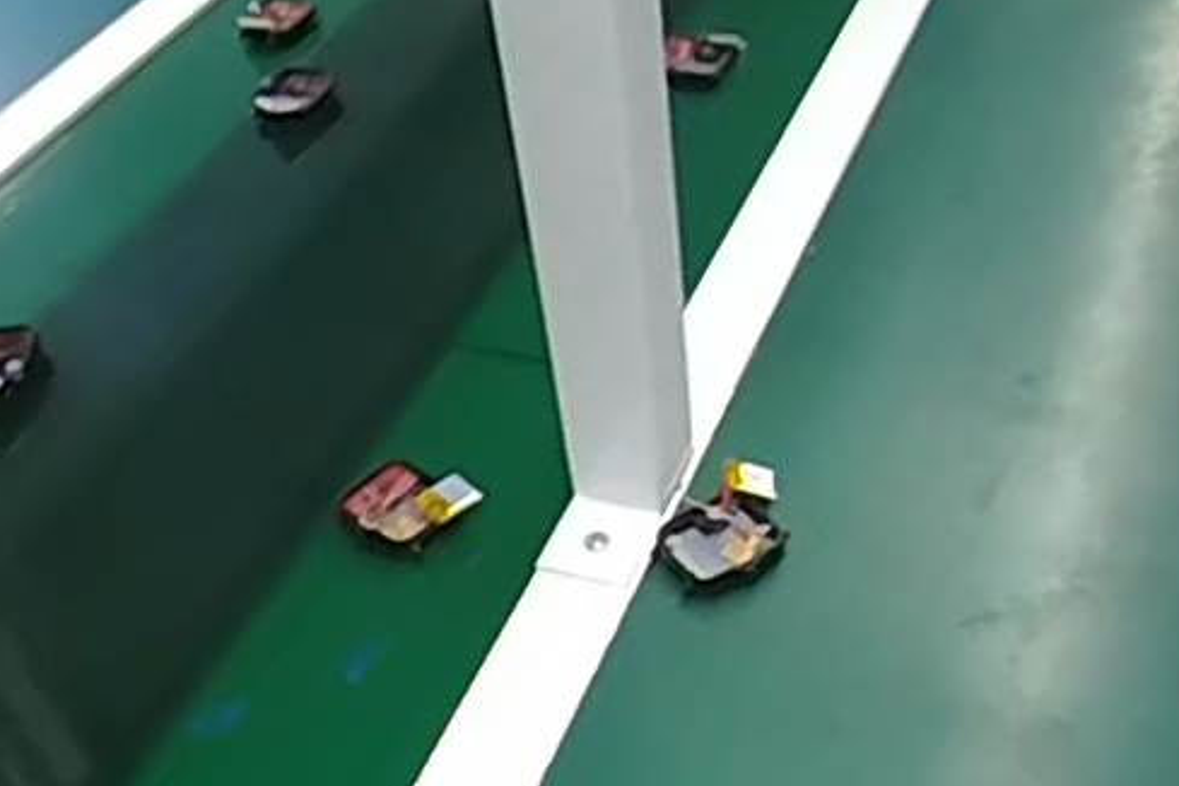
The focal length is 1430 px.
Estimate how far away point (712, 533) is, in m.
0.56
